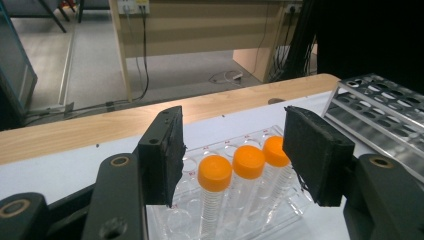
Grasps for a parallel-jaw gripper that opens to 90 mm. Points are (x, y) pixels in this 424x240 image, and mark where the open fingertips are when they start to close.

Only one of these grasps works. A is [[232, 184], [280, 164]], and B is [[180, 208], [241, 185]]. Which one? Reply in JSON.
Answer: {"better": "B", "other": "finger_hits_object"}

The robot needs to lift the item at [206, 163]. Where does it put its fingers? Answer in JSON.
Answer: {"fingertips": [[170, 218], [245, 174]]}

